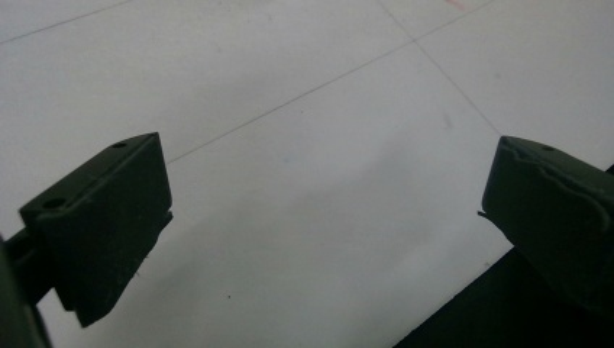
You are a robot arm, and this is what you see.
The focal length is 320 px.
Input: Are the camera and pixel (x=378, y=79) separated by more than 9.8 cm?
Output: yes
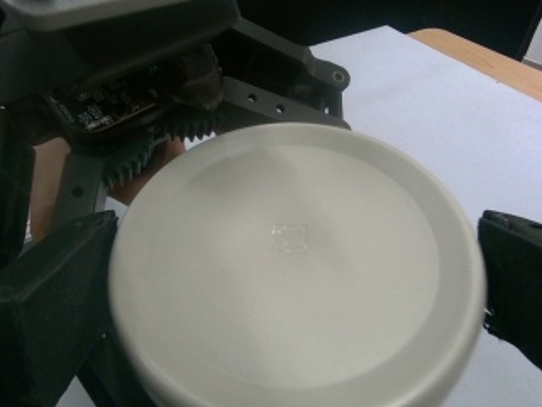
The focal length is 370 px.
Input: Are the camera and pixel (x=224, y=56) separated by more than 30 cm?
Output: no
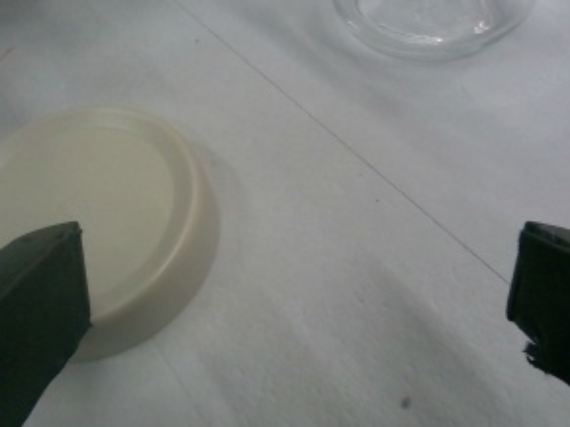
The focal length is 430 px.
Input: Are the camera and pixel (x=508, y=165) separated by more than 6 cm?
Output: yes
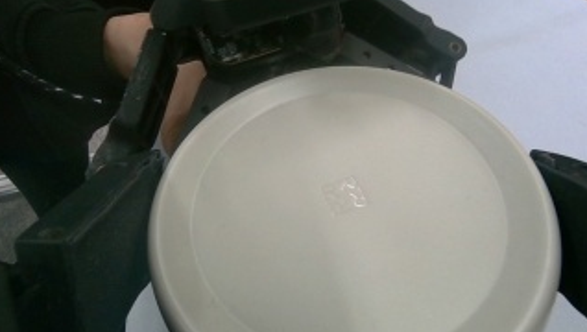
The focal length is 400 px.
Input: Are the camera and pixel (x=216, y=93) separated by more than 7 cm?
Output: yes
